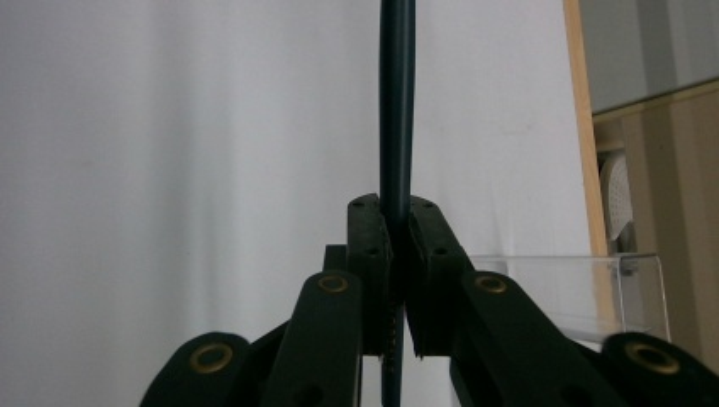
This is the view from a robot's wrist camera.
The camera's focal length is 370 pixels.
depth of the spot at pixel (496, 56) (meters): 0.322
measured distance the spot at pixel (707, 285) to the spot at pixel (643, 90) (meters): 0.616
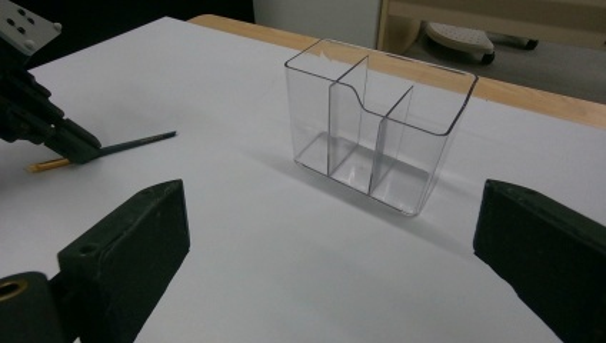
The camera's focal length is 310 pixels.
depth of the spot at pixel (519, 22) (meters): 1.122
measured distance the spot at pixel (223, 192) to the spot at pixel (276, 119) (meters): 0.117
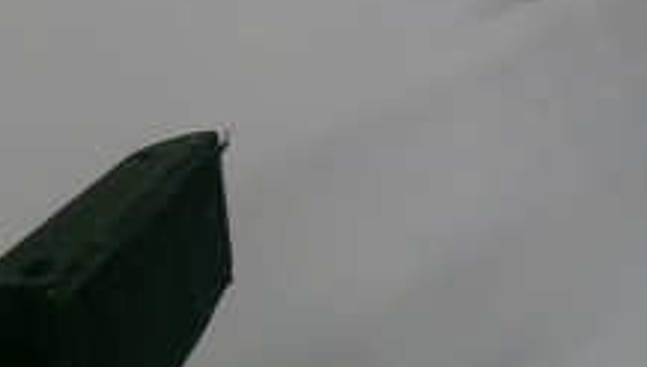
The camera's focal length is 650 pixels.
depth of the spot at pixel (87, 73) (meters): 0.264
measured distance the spot at pixel (251, 332) to the spot at pixel (87, 73) (meters): 0.130
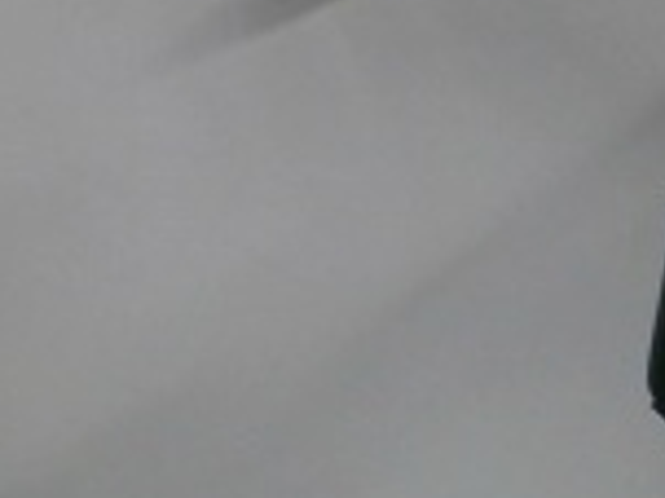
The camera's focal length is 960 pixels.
depth of the spot at pixel (284, 160) (meters): 0.270
measured distance the spot at pixel (614, 288) to the spot at pixel (284, 160) (meters): 0.092
